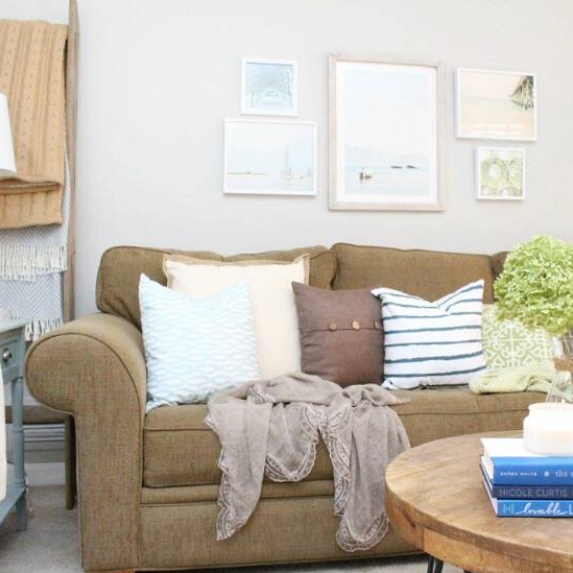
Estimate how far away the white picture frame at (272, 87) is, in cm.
304.1
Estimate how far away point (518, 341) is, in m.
2.535
